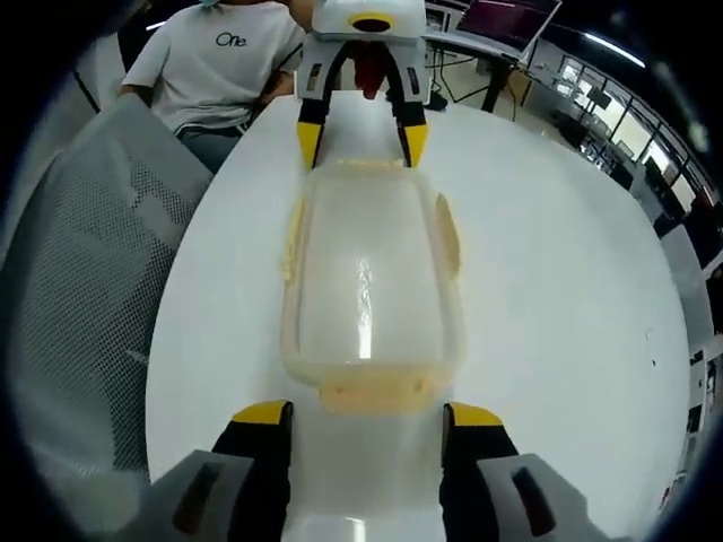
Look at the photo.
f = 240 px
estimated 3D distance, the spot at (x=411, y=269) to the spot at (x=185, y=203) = 23.9 cm.
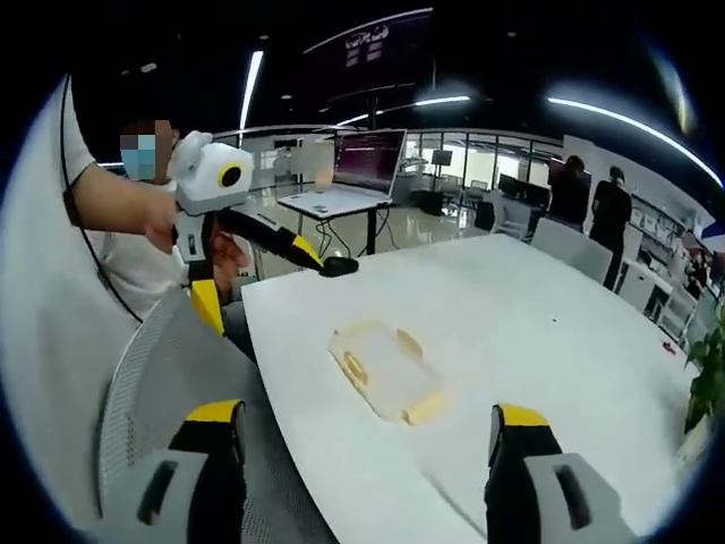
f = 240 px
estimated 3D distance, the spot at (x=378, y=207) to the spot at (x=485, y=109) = 527.1 cm.
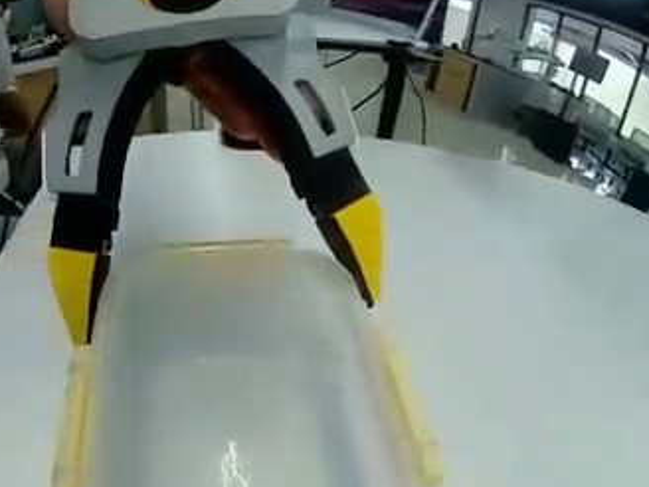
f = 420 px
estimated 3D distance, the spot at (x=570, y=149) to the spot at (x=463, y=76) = 144.3 cm.
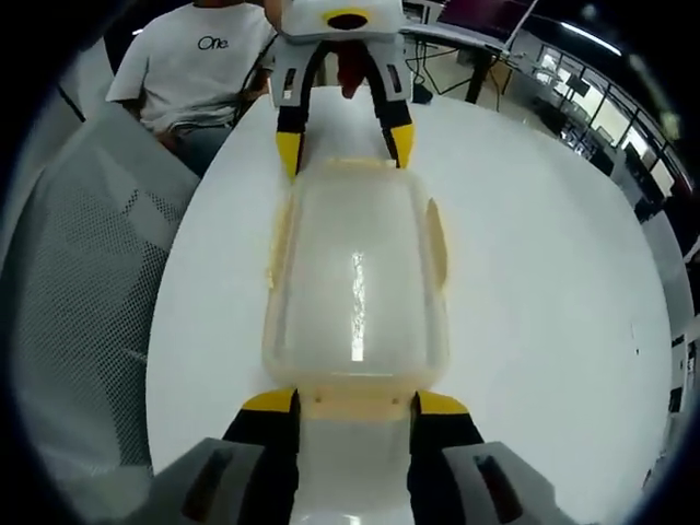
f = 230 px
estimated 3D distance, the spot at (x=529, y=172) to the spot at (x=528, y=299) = 21.2 cm.
